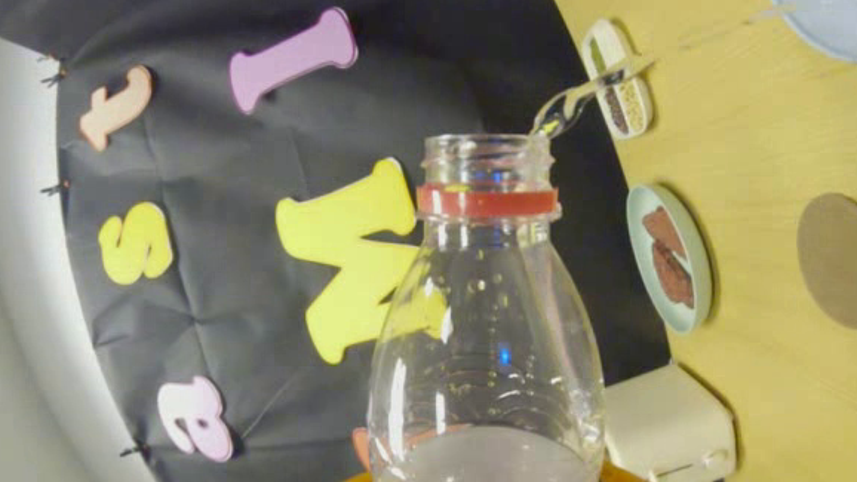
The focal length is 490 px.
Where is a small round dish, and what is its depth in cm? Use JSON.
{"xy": [672, 284], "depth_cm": 57.4}
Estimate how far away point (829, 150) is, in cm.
23.6
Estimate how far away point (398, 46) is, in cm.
80.6
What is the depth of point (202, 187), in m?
0.939
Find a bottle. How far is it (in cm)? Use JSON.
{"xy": [487, 368], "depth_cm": 9.2}
